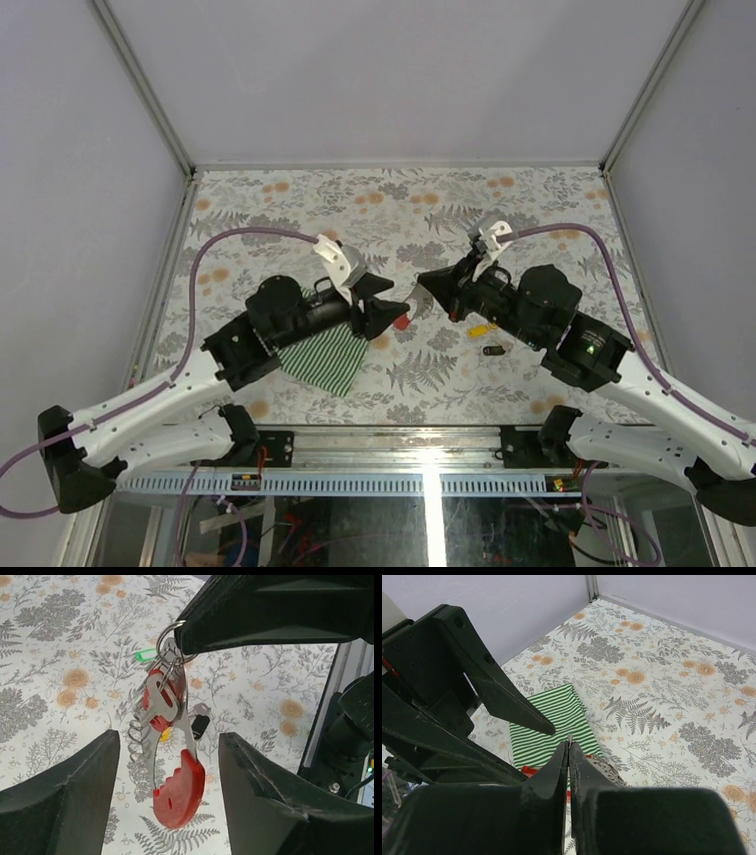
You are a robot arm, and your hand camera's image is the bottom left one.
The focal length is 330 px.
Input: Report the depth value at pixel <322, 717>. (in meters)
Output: 0.554 meters
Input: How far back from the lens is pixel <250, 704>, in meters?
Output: 0.551 meters
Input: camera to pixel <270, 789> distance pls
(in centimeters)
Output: 8.4 centimeters
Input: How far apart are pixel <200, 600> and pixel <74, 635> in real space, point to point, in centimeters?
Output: 49.9 centimeters
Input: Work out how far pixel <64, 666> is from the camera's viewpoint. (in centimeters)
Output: 53.7 centimeters
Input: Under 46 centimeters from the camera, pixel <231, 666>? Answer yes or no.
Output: no
